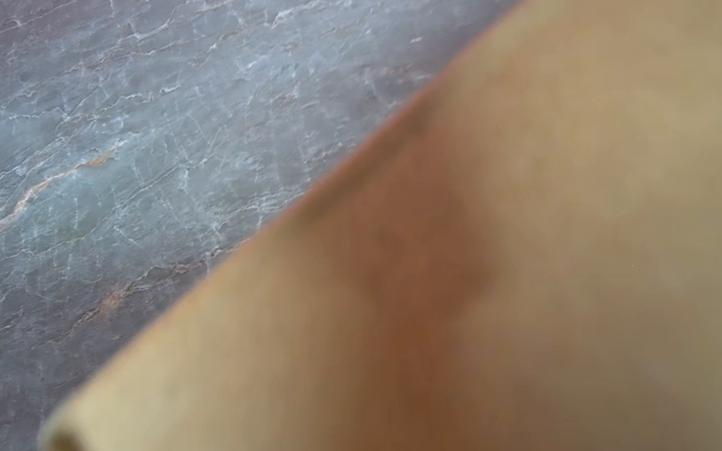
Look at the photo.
The depth of the spot at (65, 90) is 10.2 in.
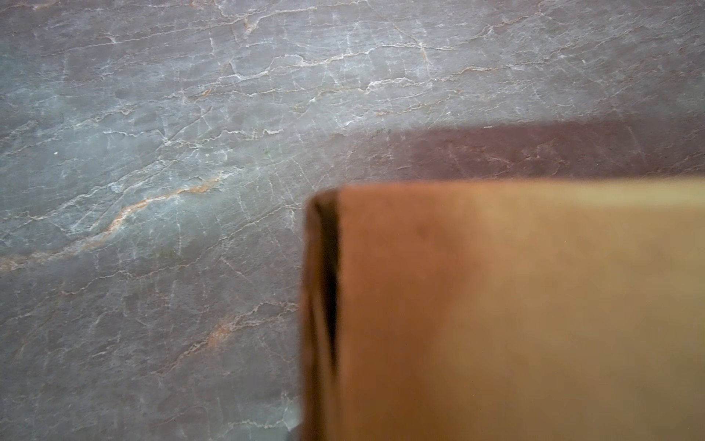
The depth of the spot at (585, 68) is 8.4 in.
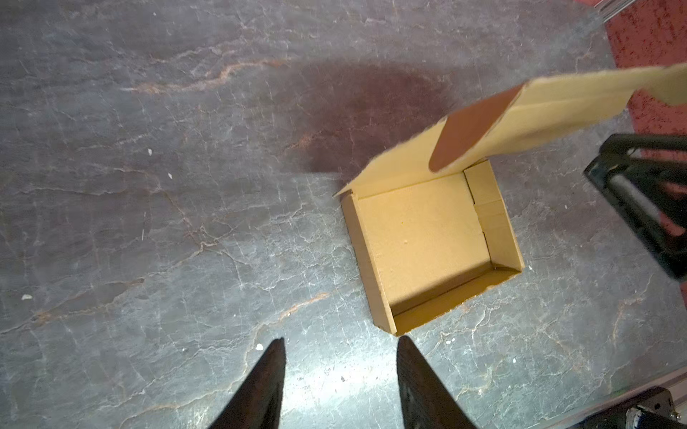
The depth of the spot at (315, 44) is 12.6 in.
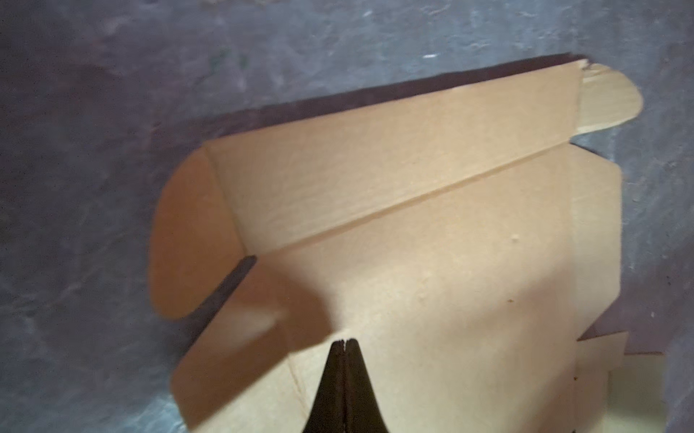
The depth of the spot at (180, 321) is 3.4 in.
